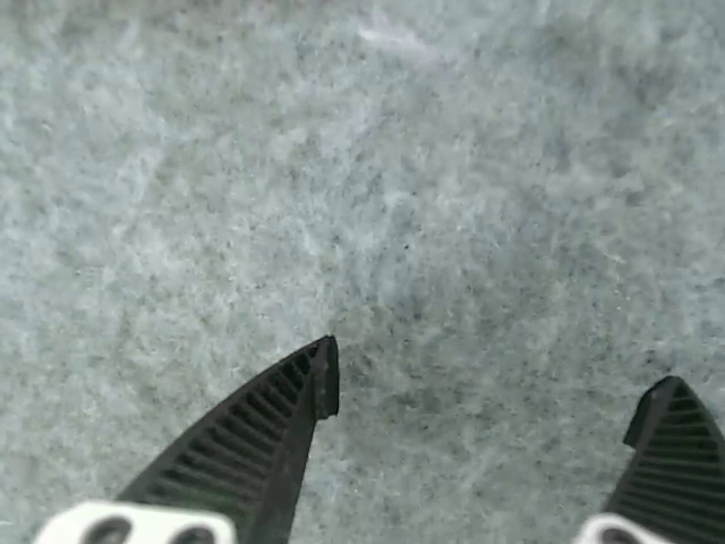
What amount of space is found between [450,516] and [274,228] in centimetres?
9.0

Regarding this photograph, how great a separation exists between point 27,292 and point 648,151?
0.163m

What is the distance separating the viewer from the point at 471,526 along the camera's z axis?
0.139 m

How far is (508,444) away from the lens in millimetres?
138

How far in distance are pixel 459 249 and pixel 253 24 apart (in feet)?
0.251

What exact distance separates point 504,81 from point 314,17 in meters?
0.051

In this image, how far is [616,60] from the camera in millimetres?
132

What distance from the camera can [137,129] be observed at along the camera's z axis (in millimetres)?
128

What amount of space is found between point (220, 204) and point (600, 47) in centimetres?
10.5

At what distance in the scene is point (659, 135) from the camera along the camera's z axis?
135 mm

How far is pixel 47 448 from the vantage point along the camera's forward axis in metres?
0.131

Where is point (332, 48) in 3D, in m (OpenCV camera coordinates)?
(-0.010, -0.056, 0.128)

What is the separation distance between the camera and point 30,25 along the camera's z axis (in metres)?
0.124

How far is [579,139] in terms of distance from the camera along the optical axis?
0.134 meters

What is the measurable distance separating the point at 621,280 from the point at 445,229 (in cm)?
4.9

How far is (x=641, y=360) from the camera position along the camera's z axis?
0.139 metres

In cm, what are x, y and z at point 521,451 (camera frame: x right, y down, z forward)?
(4.0, 4.8, 13.8)

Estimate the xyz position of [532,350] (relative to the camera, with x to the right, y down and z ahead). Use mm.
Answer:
(43, 21, 137)
